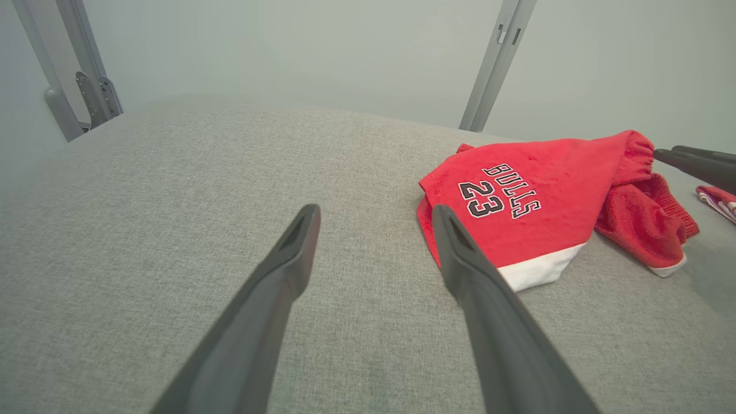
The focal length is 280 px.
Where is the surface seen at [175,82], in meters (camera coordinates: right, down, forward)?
(-0.451, -0.274, 0.640)

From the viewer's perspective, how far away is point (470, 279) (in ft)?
0.26

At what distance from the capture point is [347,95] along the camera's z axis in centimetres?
66.8

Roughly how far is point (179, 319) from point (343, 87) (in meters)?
0.60

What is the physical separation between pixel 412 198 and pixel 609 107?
26.87 inches

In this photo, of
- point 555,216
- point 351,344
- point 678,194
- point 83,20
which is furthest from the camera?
point 83,20

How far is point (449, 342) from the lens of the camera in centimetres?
16.5

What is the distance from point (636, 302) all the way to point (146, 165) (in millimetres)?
412

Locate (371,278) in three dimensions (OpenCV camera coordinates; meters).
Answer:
(0.002, 0.052, 0.187)

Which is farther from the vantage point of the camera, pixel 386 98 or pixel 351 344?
pixel 386 98

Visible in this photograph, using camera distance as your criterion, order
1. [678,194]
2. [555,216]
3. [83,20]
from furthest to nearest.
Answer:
[83,20] > [678,194] > [555,216]

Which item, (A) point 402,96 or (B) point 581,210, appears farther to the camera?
(A) point 402,96

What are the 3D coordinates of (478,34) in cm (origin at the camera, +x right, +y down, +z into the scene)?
(23.2, -35.1, 58.7)

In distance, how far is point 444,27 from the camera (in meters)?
0.58

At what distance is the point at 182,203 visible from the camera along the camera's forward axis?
0.696 feet

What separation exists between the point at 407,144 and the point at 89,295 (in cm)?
30.2

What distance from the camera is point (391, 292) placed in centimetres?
18.2

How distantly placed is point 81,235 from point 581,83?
2.759 feet

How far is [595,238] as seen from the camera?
0.830ft

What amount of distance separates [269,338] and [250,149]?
24.6 centimetres

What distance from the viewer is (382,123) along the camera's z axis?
0.38 m

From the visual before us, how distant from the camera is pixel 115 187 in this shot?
0.21m
